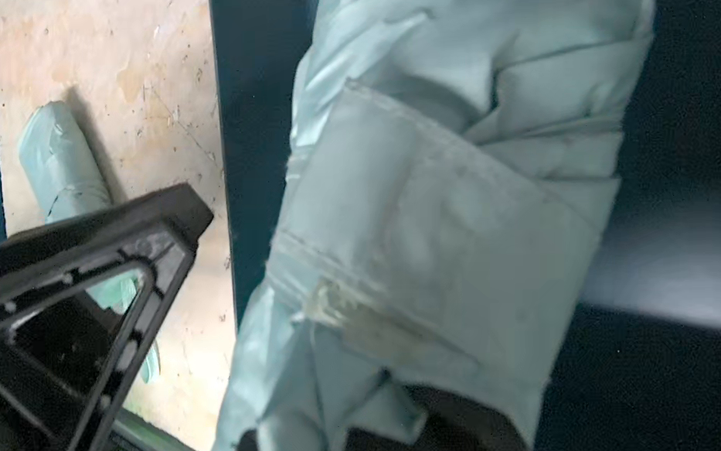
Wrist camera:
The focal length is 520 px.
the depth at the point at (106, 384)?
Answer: ~14.2 cm
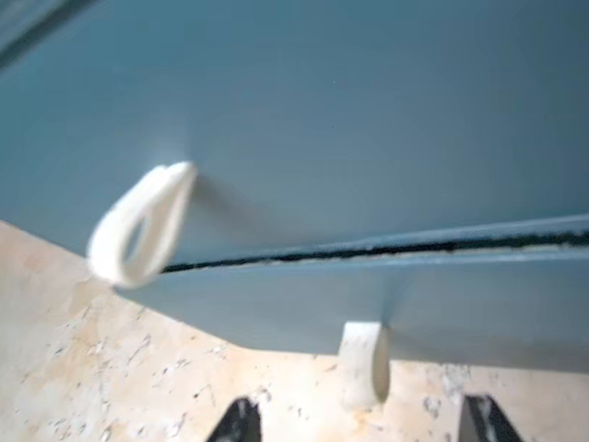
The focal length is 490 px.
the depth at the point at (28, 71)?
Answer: ~7.8 cm
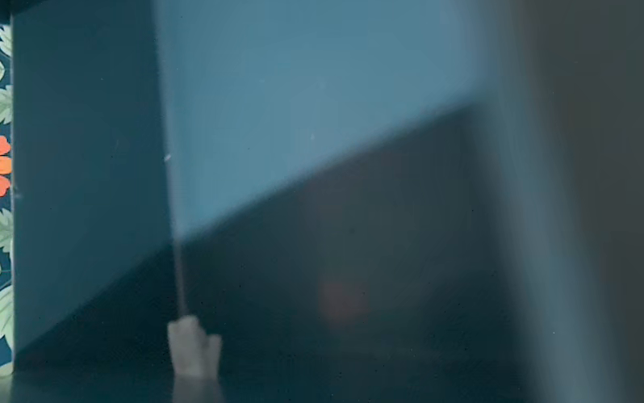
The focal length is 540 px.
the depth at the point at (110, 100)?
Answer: ~18.0 cm
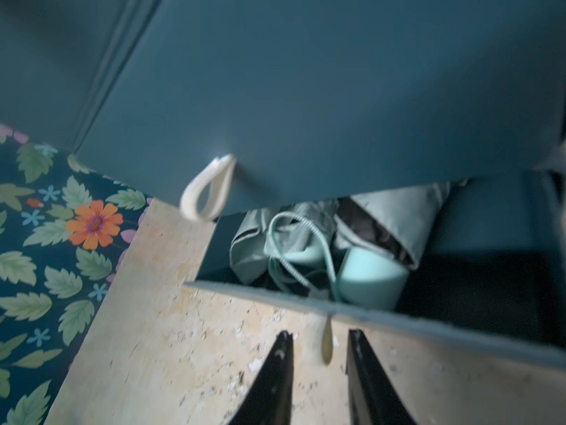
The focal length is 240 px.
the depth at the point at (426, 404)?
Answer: ~10.8 cm
